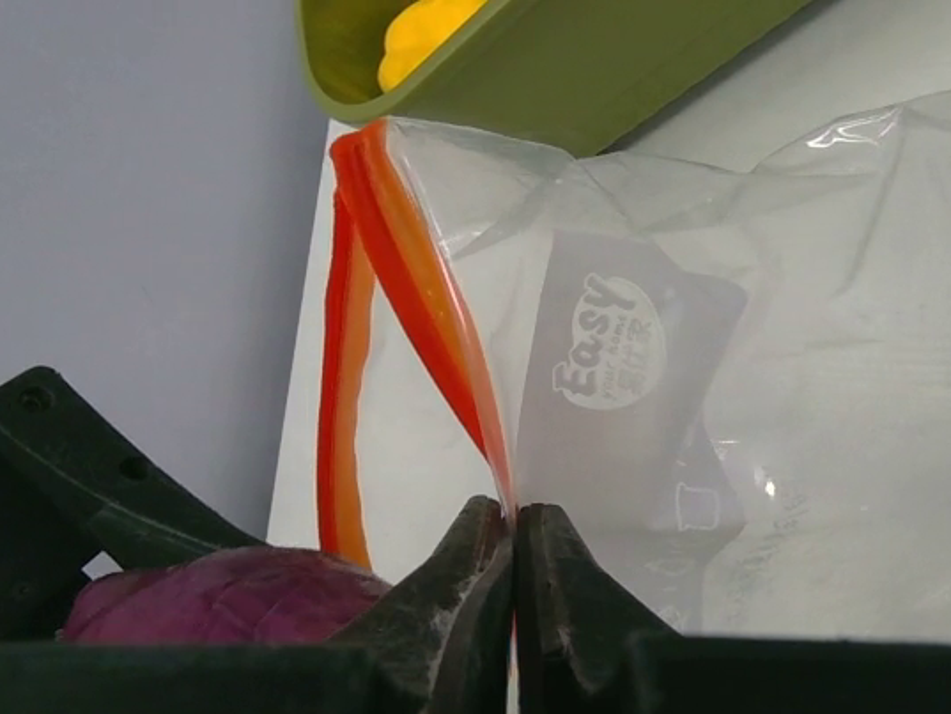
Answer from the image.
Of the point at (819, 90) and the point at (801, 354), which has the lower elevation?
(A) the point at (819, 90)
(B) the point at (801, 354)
A
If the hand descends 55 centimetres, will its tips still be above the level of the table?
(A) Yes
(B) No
B
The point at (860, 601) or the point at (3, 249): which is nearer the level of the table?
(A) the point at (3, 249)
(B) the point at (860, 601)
B
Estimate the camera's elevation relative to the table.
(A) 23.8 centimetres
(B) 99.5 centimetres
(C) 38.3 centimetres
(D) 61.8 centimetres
C
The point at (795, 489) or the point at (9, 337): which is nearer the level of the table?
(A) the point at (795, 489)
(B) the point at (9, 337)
A
